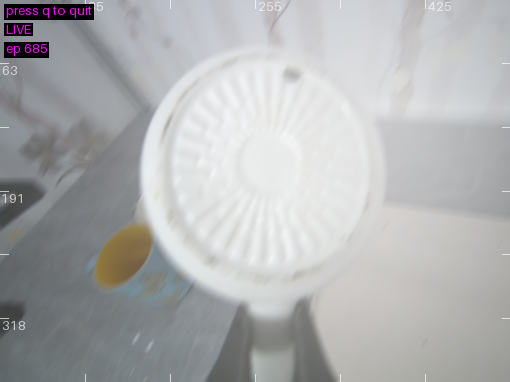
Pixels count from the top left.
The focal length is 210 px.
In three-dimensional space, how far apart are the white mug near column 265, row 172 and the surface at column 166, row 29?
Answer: Just about 641 mm.
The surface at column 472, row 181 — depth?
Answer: It's about 313 mm away.
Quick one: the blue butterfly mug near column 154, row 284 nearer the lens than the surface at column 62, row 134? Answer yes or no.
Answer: yes
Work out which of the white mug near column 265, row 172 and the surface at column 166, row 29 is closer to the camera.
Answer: the white mug near column 265, row 172
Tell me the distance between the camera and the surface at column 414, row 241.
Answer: Around 294 mm.
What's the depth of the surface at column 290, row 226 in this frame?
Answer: About 73 mm from the camera.
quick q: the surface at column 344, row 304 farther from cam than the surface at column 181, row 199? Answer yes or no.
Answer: yes
